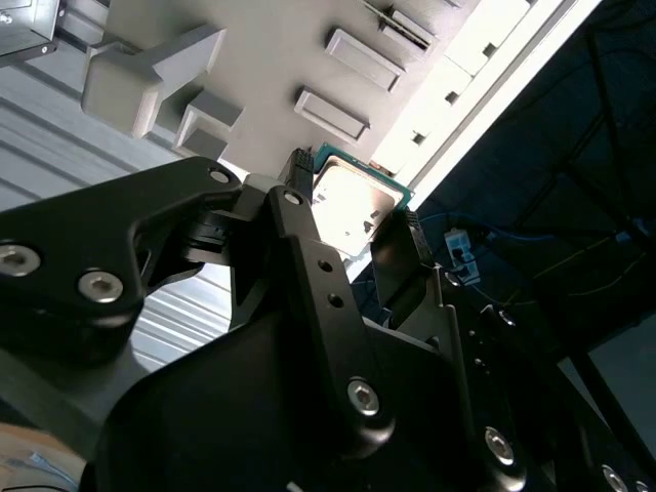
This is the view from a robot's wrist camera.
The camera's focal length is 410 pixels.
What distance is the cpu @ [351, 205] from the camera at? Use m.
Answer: 0.147 m
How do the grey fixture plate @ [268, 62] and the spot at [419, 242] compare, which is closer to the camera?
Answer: the spot at [419, 242]
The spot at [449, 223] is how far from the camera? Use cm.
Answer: 134.8 cm
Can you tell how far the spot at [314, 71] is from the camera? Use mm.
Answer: 298 mm
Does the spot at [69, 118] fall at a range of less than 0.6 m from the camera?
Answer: yes
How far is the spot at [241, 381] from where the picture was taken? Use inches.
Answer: 2.6 in
